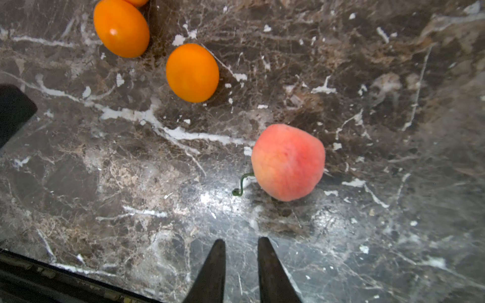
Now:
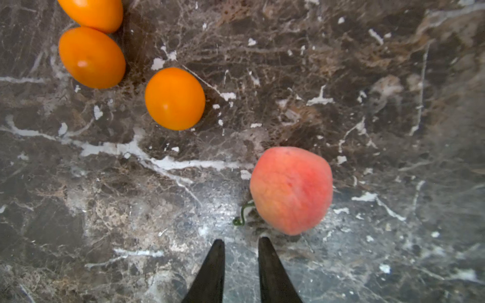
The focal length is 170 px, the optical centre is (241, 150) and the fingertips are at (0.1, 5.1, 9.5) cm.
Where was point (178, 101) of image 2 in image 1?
[196, 76]
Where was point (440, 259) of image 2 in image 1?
[415, 246]
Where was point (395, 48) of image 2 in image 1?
[399, 47]
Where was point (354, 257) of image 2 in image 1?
[338, 236]
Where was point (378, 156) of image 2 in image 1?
[371, 146]
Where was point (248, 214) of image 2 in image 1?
[246, 186]
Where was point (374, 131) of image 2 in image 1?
[370, 123]
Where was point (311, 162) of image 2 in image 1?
[306, 139]
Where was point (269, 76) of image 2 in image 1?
[279, 62]
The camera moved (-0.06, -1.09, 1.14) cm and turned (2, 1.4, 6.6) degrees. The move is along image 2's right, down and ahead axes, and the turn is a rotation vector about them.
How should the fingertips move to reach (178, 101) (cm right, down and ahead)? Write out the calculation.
In image 1: (196, 76)
Lens distortion: small, but non-square pixels can throw off triangulation
Estimated depth ≈ 9.1 cm
Right of the camera = (x − centre x) × depth ÷ focal length = (178 − 241) × 9.1 ÷ 170 = -3.4 cm
Down from the camera = (y − centre y) × depth ÷ focal length = (101 − 150) × 9.1 ÷ 170 = -2.6 cm
Offset = (right, down, depth) − fingertips = (-3.4, -2.6, 9.1) − (0.1, 5.1, 9.5) = (-3.5, -7.7, -0.4) cm
Between the fingers? no
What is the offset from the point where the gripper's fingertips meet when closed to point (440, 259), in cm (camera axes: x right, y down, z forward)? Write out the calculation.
In image 1: (415, 246)
Lens distortion: small
Without the rotation = (415, 246) rotated by (-2, -1.4, -6.6) degrees = (420, 231)
Parallax in y = 231 − 259 = -28 px
Pixels from centre = 231 − 150 = 81 px
Depth = (focal length × move down − pixels from centre × move ahead) ÷ parallax = (170 × (-1.09) − 81 × 1.14) ÷ (-28) = (-185.3 − 92.34) ÷ (-28) = -277.64 ÷ (-28) = 9.9 cm
Right of the camera ≈ 11.6 cm
Down from the camera ≈ 5.9 cm
Offset = (right, down, depth) − fingertips = (11.6, 5.9, 9.9) − (0.1, 5.1, 9.5) = (11.5, 0.8, 0.4) cm
Between the fingers? no
